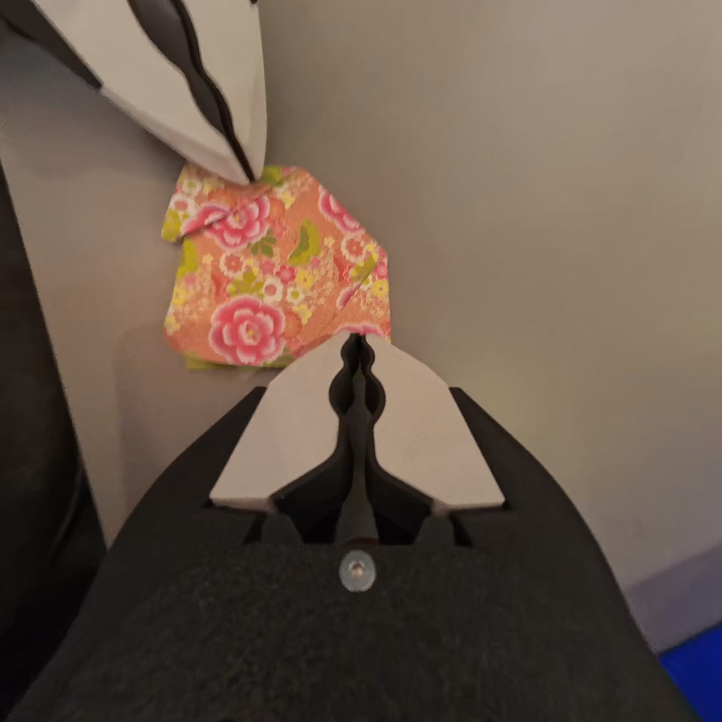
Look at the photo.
Q1. Need to know if the spot at pixel (63, 241) is further from the camera than the spot at pixel (598, 569). Format: JSON
A1. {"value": true}

Q2. How far is the spot at pixel (476, 499) from where the picture was taken (inches)? Format: JSON
A2. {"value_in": 2.5}

Q3. Range to the spot at pixel (146, 141) (inches)? Format: JSON
A3. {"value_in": 5.9}

Q4. Let me know the depth of the spot at pixel (466, 20). (in inches) Format: JSON
A4. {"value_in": 6.5}

Q5. Estimate the distance from the camera to the spot at pixel (279, 52). (in inches) Format: JSON
A5. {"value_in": 6.2}

Q6. From this vantage point, how far off is the spot at pixel (714, 398) (inches)? Format: JSON
A6. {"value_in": 6.2}

